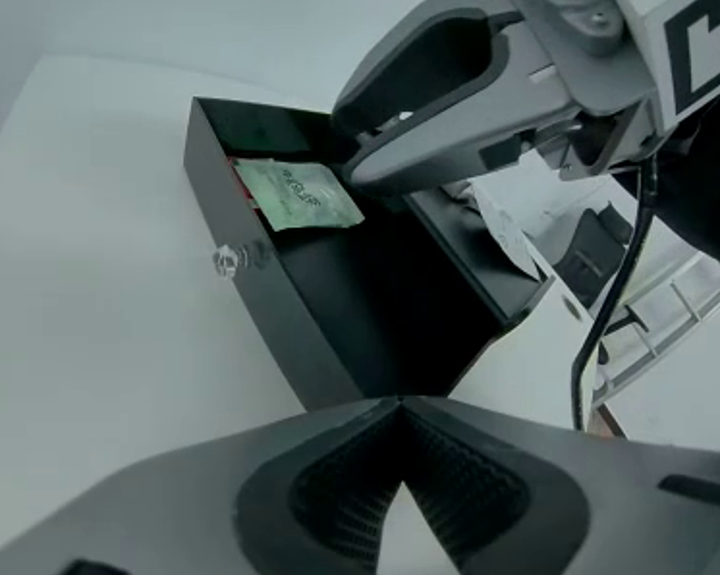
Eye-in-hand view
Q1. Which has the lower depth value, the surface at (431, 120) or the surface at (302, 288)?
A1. Pretty sure it's the surface at (431, 120).

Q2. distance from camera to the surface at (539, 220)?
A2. Roughly 204 centimetres from the viewpoint.

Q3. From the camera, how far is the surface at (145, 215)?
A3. Approximately 17 centimetres.

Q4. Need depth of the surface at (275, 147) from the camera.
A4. Somewhere near 25 centimetres.

